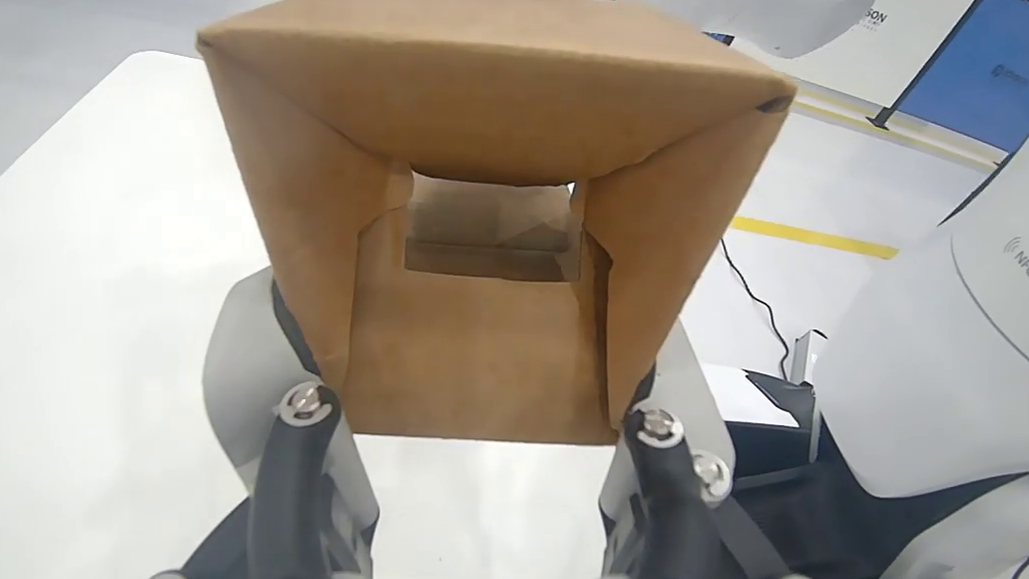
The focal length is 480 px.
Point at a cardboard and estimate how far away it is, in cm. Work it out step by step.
Location: (413, 132)
Edge pixels: (250, 200), (727, 224)
Size in the image = sqrt((727 - 250)^2 + (224 - 200)^2) = 478 px
Actual size ≈ 7.9 cm
Depth = focal length * actual size / size in the image = 480 * 7.9 / 478 = 7.9 cm
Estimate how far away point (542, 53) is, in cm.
6.4
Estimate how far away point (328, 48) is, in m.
0.07
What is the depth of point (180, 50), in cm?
176.9
